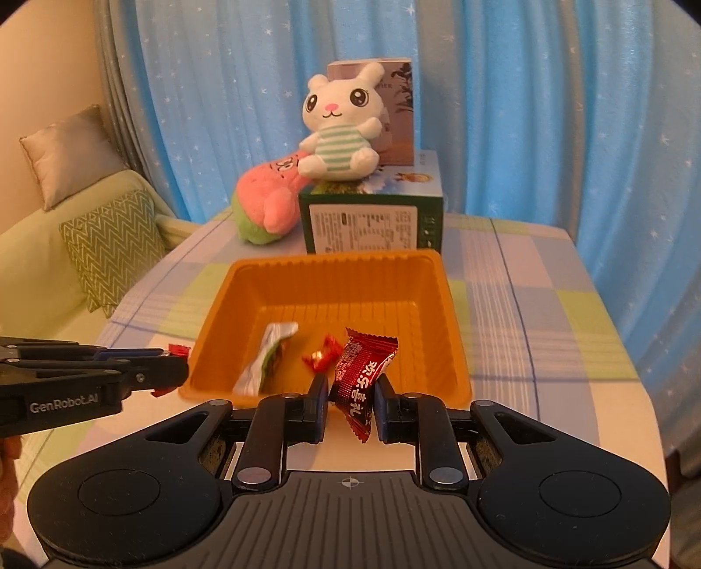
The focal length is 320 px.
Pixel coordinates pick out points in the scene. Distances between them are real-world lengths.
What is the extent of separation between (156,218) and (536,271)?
1370 millimetres

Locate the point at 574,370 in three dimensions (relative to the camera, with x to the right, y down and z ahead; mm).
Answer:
(271, 81, 324)

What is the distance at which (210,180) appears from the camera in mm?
1139

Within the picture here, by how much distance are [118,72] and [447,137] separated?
4.569ft

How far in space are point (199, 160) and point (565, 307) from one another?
4.134 feet

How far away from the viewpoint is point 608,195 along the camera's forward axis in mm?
523

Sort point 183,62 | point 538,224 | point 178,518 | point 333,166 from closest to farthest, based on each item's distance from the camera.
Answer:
point 178,518 < point 333,166 < point 538,224 < point 183,62

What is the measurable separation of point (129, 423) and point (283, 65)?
0.84 metres

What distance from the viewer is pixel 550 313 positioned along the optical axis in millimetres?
398

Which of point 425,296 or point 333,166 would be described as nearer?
point 425,296

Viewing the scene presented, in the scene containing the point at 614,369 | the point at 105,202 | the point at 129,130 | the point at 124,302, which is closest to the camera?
the point at 614,369

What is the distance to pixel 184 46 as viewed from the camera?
0.75 metres

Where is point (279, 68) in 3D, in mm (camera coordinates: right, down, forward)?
(-181, -598, 665)

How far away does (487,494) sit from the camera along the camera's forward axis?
1.94 inches

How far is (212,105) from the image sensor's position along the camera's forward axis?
2.883 feet

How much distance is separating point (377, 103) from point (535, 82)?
38.2 centimetres

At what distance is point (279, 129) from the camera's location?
79.0cm

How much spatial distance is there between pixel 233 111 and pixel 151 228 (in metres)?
0.59

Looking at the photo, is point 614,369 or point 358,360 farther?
point 614,369

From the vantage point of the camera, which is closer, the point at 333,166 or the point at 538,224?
the point at 333,166

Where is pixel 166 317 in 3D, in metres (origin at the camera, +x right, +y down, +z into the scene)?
(-0.289, 0.023, 0.457)

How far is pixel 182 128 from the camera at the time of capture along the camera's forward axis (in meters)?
1.02

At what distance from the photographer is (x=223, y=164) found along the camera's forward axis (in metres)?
1.04
